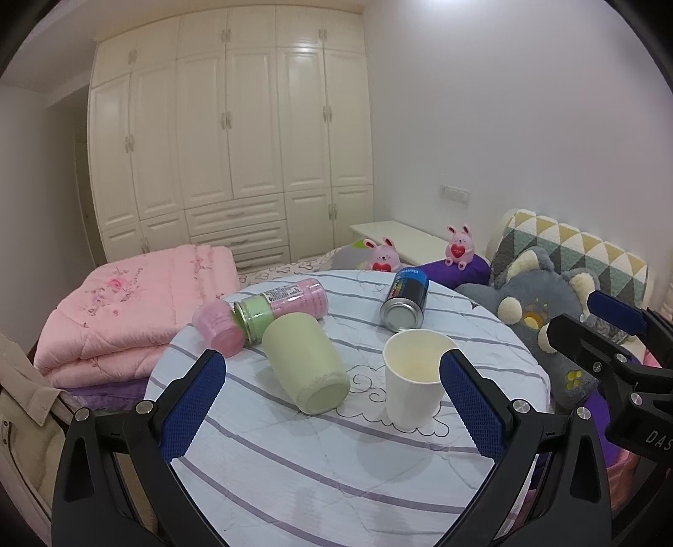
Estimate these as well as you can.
**Is point <113, 282> farther from the camera than point <445, 151>? Return a boolean.**
False

**Quick sanity check: point <277, 492> more than 0.08 meters out from the camera? Return a boolean.**
True

**How much farther from the camera is point <348, 224> than point <483, 423>?**
Estimated 2.164 meters.

**Measured from the camera, is point <455, 273> farther than point <245, 484>? Return a boolean.**
True

**If you stretched a string from point <483, 423> straight to point <113, 282>, how long would it be?**
Roughly 1.376 meters.

